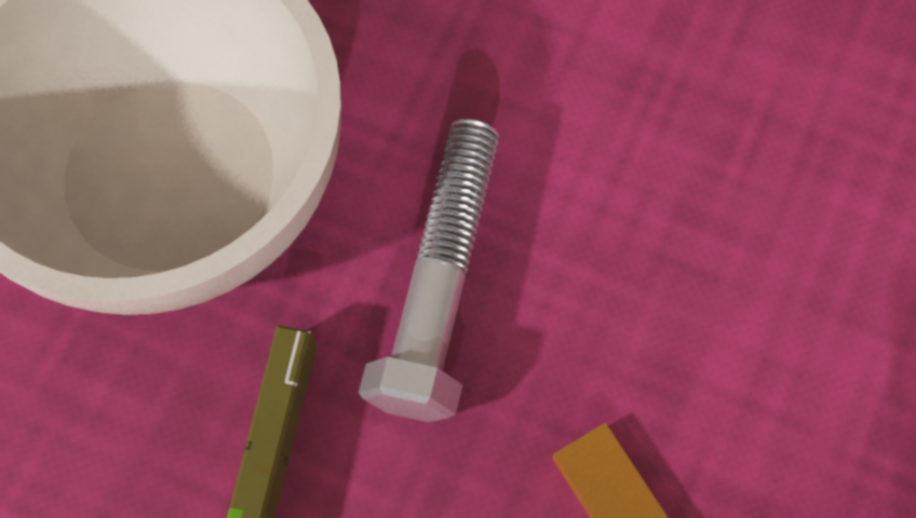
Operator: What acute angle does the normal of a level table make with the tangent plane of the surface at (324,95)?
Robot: 90°.
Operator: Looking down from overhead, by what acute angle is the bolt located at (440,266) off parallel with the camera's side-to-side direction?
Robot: 77°.
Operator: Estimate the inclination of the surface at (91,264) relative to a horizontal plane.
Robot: 52°.
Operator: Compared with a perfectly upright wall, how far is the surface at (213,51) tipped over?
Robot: 35°.
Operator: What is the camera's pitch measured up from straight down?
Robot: 21°.
